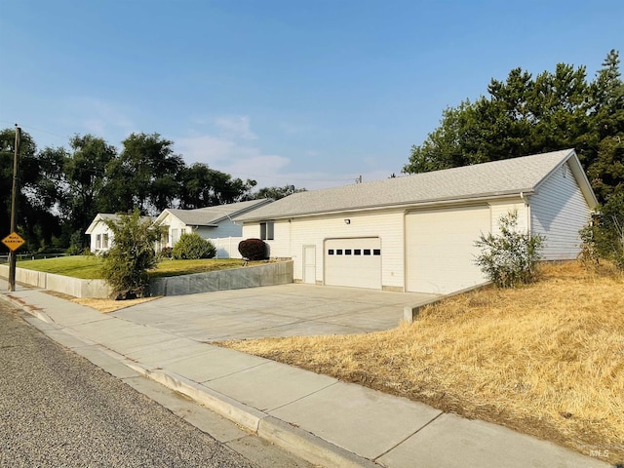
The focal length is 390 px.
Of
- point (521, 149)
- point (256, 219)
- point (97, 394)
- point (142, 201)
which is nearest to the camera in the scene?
point (97, 394)

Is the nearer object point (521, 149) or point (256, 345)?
point (256, 345)

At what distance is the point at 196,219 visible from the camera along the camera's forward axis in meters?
31.3

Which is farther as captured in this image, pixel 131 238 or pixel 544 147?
pixel 544 147

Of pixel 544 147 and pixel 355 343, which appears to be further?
pixel 544 147

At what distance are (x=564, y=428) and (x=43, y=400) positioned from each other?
5896 millimetres

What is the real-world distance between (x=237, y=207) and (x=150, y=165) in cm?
3293

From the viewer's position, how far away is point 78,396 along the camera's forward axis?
16.9 feet

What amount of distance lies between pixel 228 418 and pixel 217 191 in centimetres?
6395

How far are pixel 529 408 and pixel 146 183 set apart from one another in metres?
62.2

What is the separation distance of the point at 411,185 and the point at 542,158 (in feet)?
18.2

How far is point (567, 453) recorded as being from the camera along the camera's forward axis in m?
3.29

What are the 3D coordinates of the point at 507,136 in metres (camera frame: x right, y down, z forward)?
(14.56, -7.30, 29.39)

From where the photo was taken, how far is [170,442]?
389 cm

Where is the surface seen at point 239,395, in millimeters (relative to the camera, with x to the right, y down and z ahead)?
(-911, 2024, 4949)

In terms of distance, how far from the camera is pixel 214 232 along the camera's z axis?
105ft

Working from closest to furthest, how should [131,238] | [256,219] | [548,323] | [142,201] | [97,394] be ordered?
[97,394] < [548,323] < [131,238] < [256,219] < [142,201]

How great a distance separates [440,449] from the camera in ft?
11.4

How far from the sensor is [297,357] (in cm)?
645

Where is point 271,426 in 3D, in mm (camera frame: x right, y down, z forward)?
(-415, 1977, 4051)

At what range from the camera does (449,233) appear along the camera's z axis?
14914mm

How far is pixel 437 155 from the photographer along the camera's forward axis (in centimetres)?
3975

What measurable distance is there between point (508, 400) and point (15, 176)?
23665 millimetres
